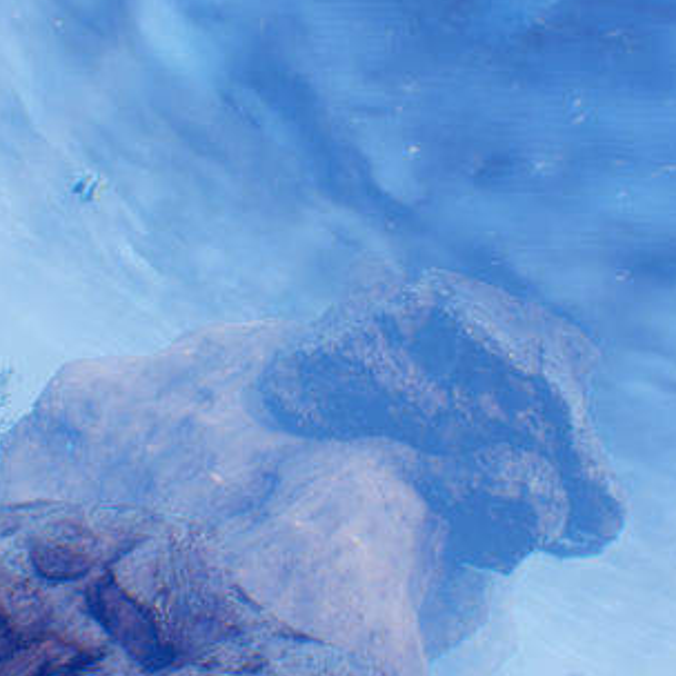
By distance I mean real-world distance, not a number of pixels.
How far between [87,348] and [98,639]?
56088 millimetres

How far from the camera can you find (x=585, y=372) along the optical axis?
14.9 m

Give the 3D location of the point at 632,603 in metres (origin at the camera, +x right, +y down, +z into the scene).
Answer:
(12.84, 11.43, 33.05)

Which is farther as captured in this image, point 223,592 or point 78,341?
point 78,341

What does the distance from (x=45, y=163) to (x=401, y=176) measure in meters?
15.6

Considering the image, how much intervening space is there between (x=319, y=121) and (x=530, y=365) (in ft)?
19.6

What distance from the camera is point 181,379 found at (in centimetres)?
1634

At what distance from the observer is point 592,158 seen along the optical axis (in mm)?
10404

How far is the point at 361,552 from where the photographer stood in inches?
469

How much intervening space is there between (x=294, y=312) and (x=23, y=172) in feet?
39.5

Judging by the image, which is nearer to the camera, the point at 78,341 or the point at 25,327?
the point at 78,341

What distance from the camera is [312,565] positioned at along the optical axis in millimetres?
11542

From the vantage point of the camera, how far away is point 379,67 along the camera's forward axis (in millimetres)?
10991

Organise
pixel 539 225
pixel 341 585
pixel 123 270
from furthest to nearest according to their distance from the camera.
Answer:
1. pixel 123 270
2. pixel 539 225
3. pixel 341 585

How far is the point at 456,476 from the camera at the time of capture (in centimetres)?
1330

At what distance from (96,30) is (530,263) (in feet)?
33.5

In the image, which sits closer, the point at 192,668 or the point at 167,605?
the point at 192,668

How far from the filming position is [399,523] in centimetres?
1272

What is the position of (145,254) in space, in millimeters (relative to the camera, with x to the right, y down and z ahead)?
(-7377, -3267, 26714)

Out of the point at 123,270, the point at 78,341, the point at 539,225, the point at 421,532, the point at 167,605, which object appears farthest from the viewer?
the point at 78,341

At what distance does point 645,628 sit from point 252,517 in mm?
29987

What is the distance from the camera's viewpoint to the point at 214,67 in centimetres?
1336

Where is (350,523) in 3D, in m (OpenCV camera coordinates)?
(0.18, 3.03, 12.27)
